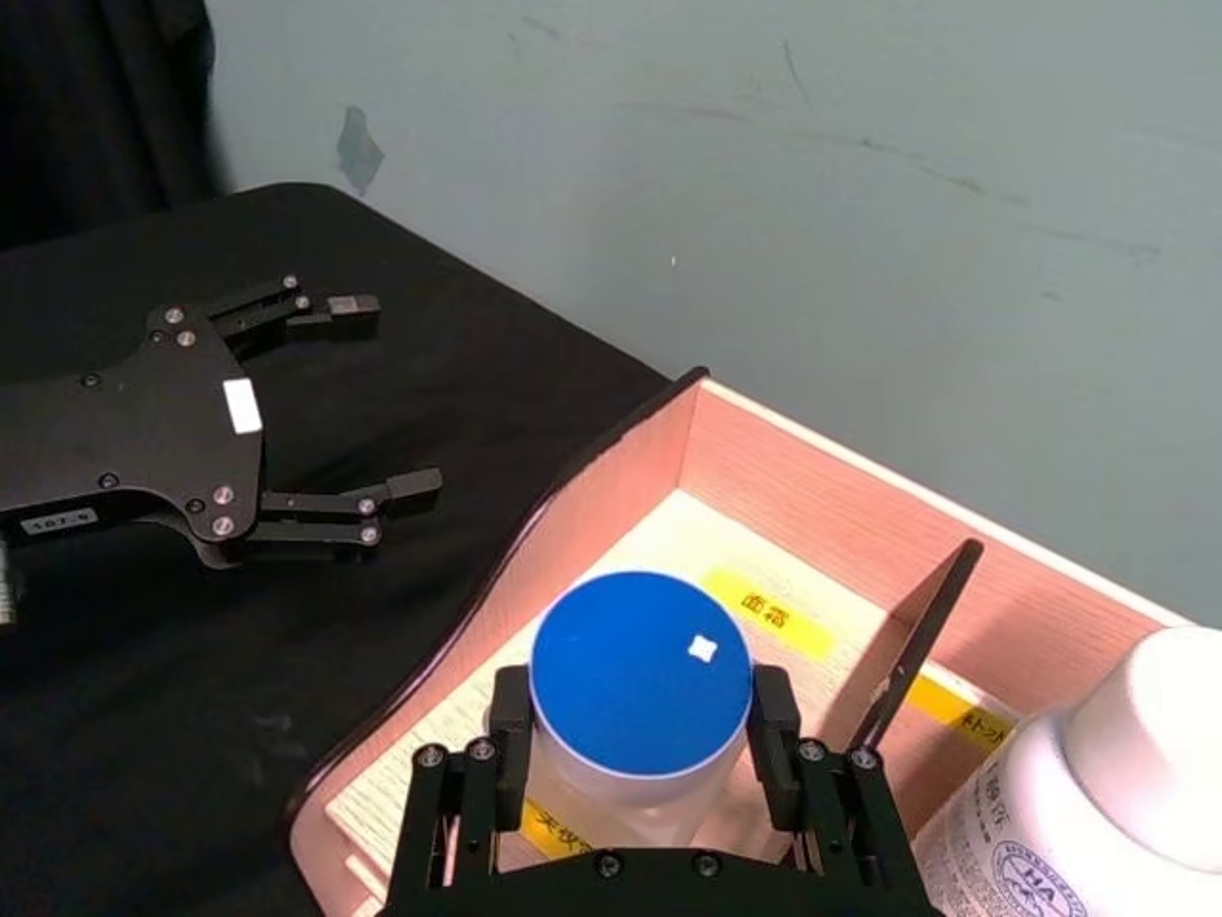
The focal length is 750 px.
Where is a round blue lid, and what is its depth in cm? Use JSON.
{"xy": [638, 660], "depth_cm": 15.4}
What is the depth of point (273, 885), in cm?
25.9
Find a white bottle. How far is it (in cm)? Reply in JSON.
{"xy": [1093, 812], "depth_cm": 13.5}
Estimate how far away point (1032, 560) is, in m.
0.225
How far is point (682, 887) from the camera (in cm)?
10.0
